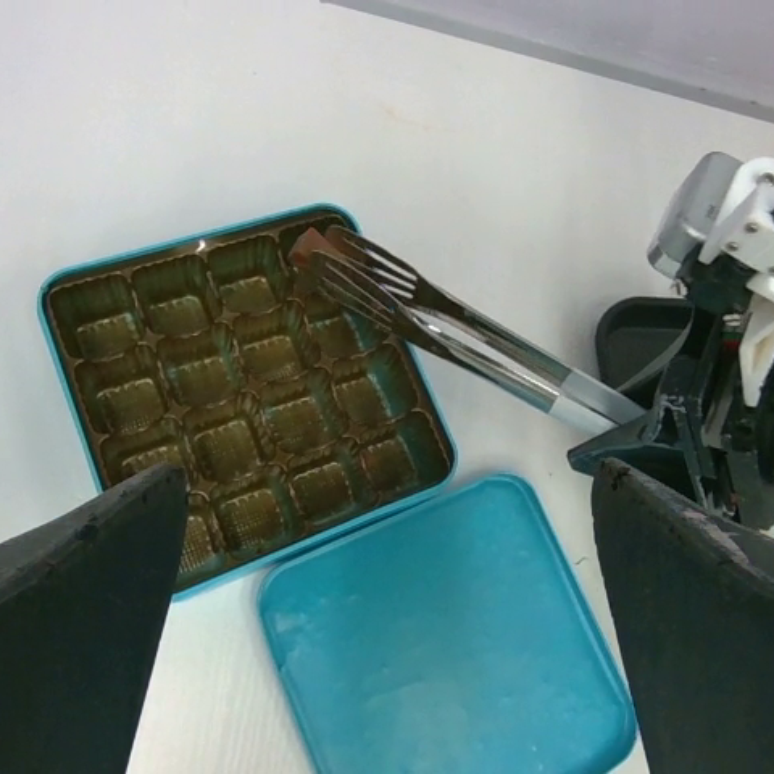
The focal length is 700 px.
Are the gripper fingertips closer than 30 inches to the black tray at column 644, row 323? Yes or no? Yes
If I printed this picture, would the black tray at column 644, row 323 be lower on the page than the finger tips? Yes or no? No
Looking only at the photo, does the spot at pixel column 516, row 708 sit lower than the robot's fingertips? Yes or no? Yes
